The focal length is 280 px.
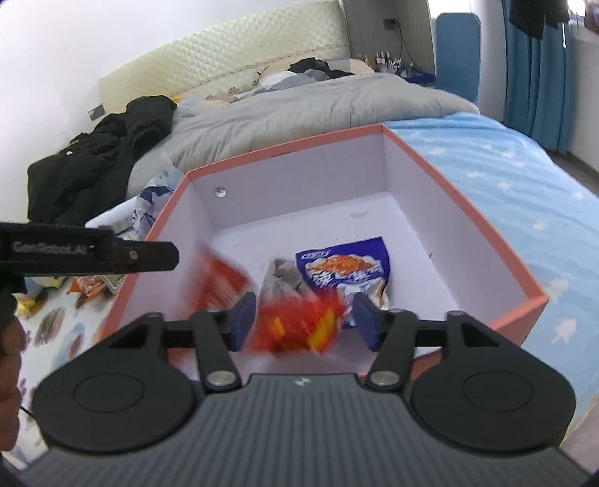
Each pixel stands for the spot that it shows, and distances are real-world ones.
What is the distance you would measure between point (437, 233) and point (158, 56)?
1985 millimetres

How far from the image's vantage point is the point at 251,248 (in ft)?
1.31

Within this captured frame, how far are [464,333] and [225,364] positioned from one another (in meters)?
0.07

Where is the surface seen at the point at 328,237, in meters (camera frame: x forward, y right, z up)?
(0.379, 0.034, -0.006)

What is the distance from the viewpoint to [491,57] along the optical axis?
1353 millimetres

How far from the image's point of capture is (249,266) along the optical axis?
14.65 inches

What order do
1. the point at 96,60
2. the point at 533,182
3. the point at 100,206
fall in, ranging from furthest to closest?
the point at 96,60 > the point at 100,206 > the point at 533,182

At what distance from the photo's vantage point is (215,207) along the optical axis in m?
0.43

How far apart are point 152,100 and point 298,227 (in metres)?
0.70

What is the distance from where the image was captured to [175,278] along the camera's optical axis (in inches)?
11.70

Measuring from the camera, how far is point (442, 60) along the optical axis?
1.28 meters

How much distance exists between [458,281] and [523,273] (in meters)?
0.11

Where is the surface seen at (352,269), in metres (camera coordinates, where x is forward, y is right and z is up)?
(0.306, 0.055, -0.041)

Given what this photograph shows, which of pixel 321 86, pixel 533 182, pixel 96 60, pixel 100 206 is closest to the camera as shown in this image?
pixel 533 182

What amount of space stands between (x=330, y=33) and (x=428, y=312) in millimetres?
1906

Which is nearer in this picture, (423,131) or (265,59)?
(423,131)

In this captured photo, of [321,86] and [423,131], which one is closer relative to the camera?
[423,131]

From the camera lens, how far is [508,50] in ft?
4.23

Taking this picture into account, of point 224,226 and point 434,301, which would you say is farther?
point 224,226

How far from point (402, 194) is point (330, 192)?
0.383ft

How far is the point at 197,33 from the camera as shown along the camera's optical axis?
1391 millimetres

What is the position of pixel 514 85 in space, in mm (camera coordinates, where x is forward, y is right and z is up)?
(1414, 1596, 1107)

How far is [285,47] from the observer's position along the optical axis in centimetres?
154.0
